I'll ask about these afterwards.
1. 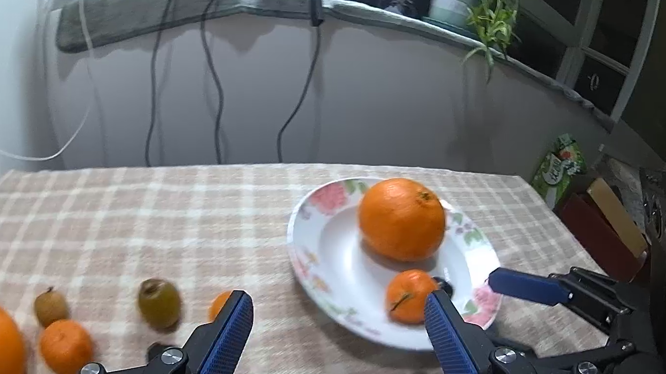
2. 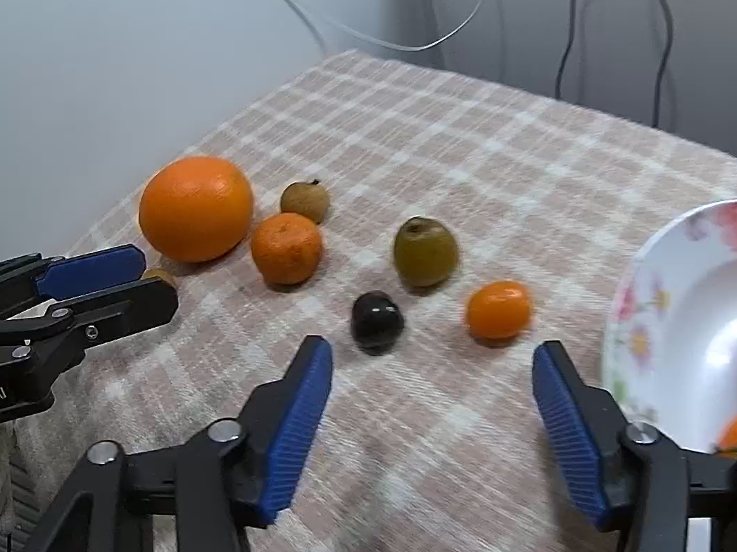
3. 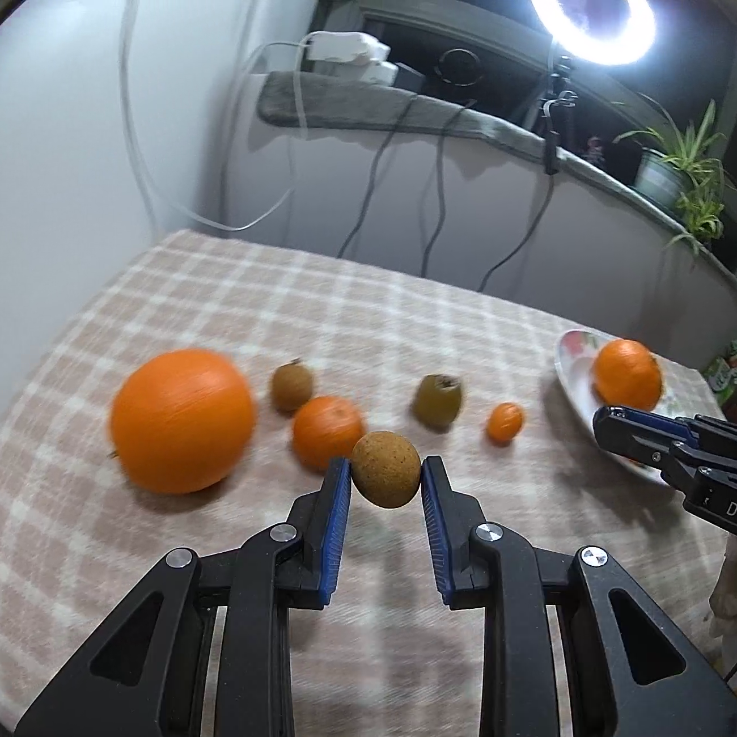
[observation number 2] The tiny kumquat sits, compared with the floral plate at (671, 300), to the left in the photo.
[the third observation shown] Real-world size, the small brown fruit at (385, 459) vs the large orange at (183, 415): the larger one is the large orange.
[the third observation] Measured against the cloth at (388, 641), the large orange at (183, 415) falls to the left in the image.
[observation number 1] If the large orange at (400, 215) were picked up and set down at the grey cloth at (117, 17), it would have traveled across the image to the left.
